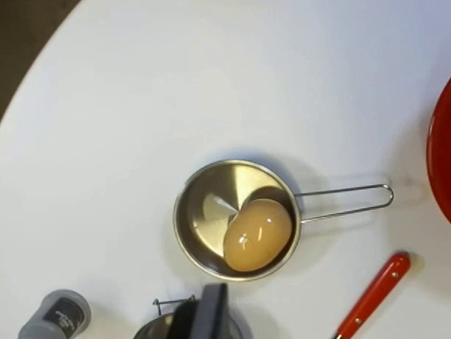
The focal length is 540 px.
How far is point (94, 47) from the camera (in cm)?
41.2
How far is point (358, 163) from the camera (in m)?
0.418
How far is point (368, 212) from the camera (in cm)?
43.0
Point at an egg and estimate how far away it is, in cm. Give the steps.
Pixel: (259, 229)
Endpoints: (230, 267), (281, 205)
Size in the image = sqrt((281 - 230)**2 + (267 - 205)**2) = 80 px
True size ~ 6.1 cm
Depth = focal length * true size / size in the image = 540 * 6.1 / 80 = 41.2 cm
